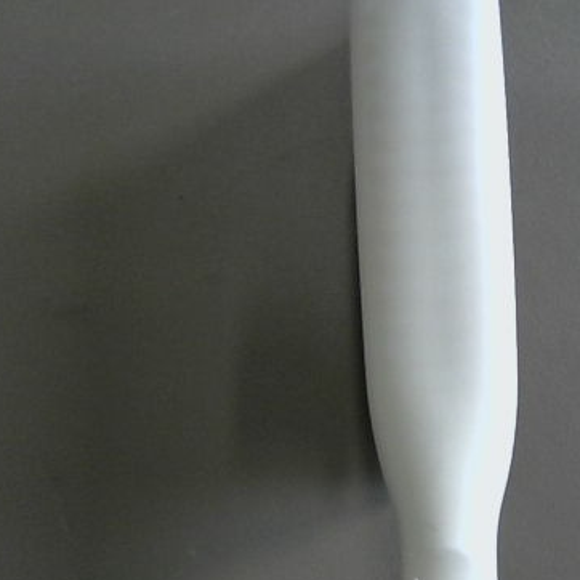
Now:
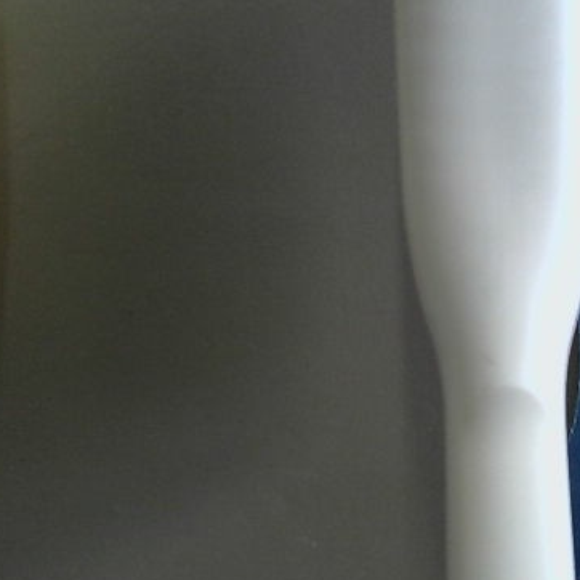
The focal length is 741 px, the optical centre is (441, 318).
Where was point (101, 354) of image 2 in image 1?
out of view
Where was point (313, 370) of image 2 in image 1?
out of view
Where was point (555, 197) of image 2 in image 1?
moved
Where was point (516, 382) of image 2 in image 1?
moved
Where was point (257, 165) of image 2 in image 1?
out of view
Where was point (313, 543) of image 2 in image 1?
out of view
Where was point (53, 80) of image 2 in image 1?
out of view
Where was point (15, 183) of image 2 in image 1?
out of view
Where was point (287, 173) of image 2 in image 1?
out of view
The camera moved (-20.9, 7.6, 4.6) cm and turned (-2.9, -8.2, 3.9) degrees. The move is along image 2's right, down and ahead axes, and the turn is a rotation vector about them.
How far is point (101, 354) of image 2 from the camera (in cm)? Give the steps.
In image 1: out of view, so can't triangulate
Depth ≈ 27.2 cm
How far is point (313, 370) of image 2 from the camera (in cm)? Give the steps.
In image 1: out of view, so can't triangulate
Depth ≈ 25.6 cm
